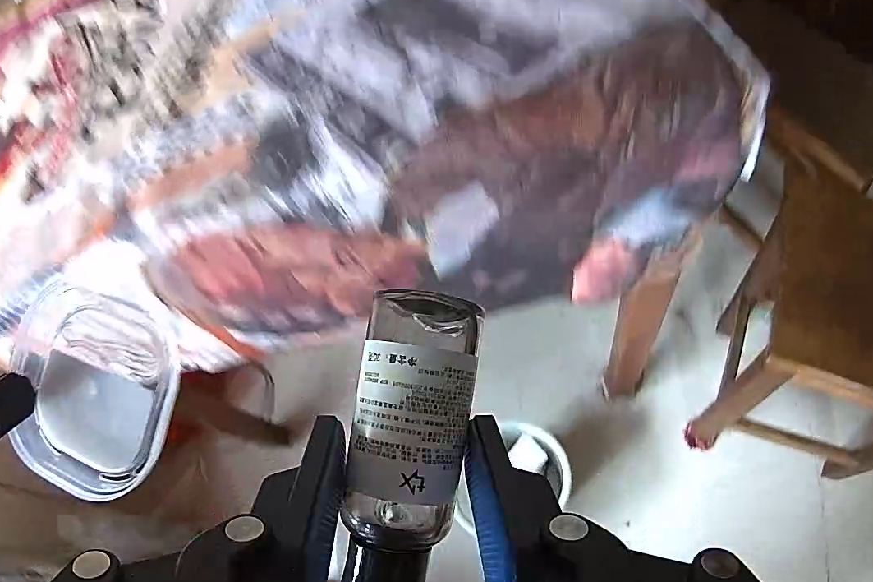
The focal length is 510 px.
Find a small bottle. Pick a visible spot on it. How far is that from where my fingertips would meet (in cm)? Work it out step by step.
Where the fingertips would meet: at (401, 449), depth ≈ 12.9 cm
Small bottle: at (423, 338), depth ≈ 11.2 cm
Forward = object depth - fingertip depth = 11.2 - 12.9 = -1.7 cm
Right of the fingertips ≈ 0.5 cm
Down from the fingertips ≈ -3.0 cm
Distance = √(forward² + right² + down²) = √((-1.7)² + 0.5² + (-3.0)²) = 3.5 cm
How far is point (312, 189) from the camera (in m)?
0.263
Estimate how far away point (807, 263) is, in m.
0.398
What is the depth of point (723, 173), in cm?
24.7
